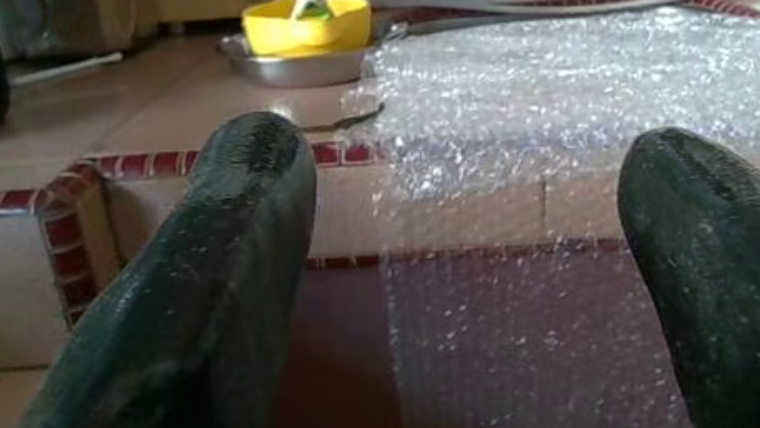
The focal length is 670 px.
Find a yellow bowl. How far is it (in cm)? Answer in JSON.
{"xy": [275, 34], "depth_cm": 53.5}
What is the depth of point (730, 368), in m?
0.066
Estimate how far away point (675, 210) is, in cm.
8.2
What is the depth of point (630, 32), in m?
0.509
